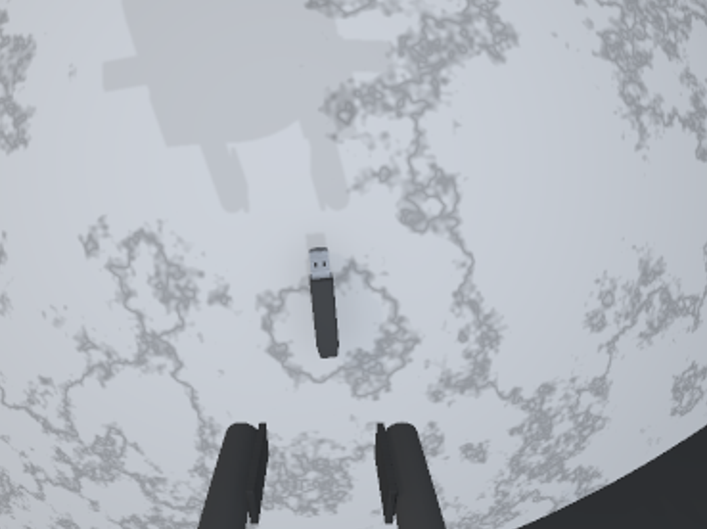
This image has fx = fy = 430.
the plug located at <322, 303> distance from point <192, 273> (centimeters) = 6.1
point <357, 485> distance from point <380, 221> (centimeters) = 15.1
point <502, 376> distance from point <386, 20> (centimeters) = 18.1
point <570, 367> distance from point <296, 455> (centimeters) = 16.1
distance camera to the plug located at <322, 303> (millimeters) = 182
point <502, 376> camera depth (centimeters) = 21.5
